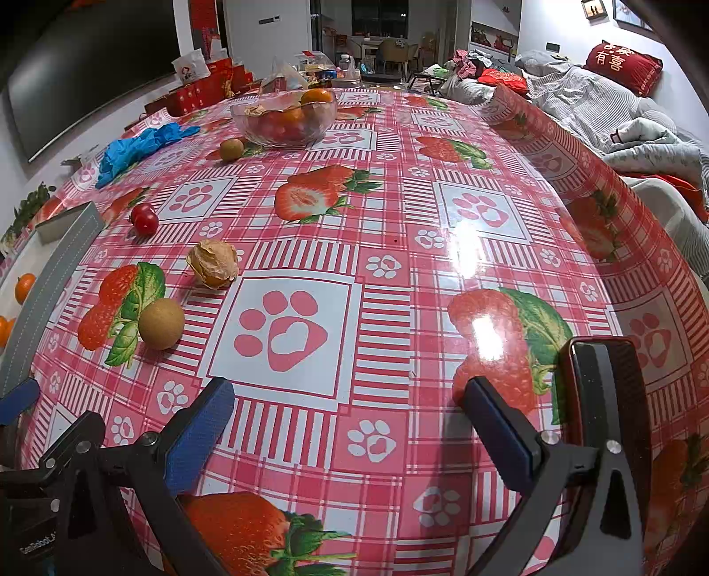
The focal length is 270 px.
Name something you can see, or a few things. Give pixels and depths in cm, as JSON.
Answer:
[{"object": "tablecloth", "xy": [399, 248], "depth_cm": 16.3}]

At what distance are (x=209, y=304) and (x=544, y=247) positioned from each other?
234 mm

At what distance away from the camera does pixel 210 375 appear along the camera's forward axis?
0.117 metres

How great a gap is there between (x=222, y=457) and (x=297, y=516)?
0.132ft

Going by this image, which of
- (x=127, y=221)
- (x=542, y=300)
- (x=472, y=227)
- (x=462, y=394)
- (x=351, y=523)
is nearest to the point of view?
(x=351, y=523)

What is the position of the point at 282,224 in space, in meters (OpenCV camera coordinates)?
(-0.045, -0.054, 0.179)

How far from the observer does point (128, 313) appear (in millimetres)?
138

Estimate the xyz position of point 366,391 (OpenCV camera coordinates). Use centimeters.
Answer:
(0.8, 3.8, 11.3)

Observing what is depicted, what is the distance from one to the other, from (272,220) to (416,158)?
16.0 centimetres

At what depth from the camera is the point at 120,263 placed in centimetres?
16.6

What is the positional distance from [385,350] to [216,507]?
0.106 metres

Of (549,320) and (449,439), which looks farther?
(549,320)

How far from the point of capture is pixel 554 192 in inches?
8.44

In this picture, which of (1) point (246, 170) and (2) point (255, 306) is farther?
(1) point (246, 170)

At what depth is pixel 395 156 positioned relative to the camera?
241mm

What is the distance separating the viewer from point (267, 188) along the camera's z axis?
21.0 centimetres

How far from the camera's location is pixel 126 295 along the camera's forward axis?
0.481 ft

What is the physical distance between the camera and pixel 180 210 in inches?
7.92
